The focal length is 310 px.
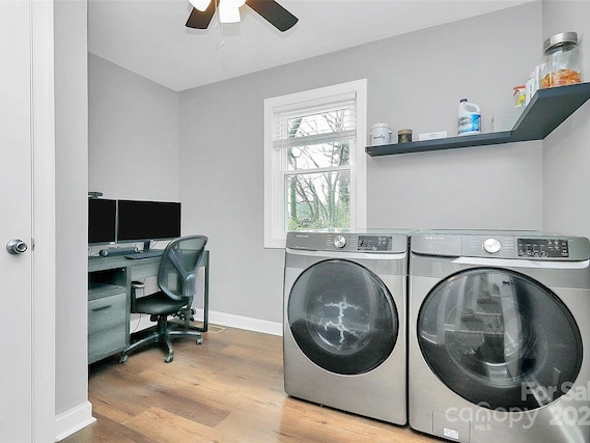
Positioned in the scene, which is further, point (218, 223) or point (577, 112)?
point (218, 223)

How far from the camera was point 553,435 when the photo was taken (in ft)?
4.24

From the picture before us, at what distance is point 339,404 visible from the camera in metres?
1.71

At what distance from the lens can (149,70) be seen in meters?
3.03

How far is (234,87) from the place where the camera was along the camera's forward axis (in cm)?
320

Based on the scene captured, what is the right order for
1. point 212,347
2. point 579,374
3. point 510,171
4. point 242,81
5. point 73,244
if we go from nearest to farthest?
point 579,374 < point 73,244 < point 510,171 < point 212,347 < point 242,81

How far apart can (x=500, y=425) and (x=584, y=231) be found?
3.06 feet

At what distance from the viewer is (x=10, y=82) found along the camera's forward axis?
1.33m

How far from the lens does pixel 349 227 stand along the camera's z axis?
2704 millimetres

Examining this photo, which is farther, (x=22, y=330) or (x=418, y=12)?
(x=418, y=12)

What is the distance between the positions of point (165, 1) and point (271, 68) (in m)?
1.12

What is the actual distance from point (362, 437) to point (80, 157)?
202 centimetres

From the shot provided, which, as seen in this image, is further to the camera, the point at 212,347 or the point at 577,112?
the point at 212,347

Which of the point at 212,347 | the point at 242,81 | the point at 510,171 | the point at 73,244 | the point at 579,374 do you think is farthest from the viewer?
the point at 242,81

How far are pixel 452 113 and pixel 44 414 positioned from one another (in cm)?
299

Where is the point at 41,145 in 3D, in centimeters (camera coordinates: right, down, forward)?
(-116, -35, 143)

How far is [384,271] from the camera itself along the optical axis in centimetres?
160

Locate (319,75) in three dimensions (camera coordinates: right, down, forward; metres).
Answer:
(0.22, -1.31, 2.78)

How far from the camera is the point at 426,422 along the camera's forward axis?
151 cm

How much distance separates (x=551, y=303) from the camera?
130 centimetres

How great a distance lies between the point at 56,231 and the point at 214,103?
2240mm

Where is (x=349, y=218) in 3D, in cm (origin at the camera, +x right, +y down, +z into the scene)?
(48, -3, 270)

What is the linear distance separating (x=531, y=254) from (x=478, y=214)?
96cm
